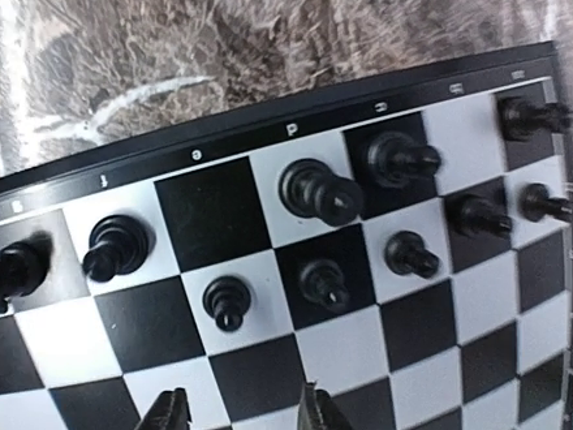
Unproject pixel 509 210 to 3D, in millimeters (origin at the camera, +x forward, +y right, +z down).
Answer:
(164, 89, -1)

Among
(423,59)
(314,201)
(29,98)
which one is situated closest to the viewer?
(314,201)

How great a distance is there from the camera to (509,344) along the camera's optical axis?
17.6cm

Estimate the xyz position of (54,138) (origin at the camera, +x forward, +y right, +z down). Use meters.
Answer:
(0.143, -0.083, -0.027)

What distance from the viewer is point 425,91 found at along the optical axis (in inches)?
5.85

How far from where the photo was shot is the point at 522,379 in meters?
0.182

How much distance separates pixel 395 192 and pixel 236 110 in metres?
0.061

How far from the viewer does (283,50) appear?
0.504ft

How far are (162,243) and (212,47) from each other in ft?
0.231

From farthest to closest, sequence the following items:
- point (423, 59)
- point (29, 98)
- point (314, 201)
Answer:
point (423, 59), point (29, 98), point (314, 201)

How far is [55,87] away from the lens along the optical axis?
0.460 feet

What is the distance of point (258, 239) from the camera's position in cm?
14.6

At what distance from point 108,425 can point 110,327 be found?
43 millimetres

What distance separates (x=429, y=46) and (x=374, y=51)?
2.4cm

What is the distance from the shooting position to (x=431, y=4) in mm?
161

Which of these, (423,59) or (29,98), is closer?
(29,98)

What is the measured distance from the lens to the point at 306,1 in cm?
15.2

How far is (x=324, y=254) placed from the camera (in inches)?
5.94

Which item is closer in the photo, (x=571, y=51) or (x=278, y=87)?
(x=278, y=87)

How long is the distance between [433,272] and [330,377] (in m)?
0.056

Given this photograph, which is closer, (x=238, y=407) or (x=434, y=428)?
(x=238, y=407)

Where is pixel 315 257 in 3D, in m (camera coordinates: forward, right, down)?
(0.150, 0.010, 0.014)

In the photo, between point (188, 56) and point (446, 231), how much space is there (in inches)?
4.43
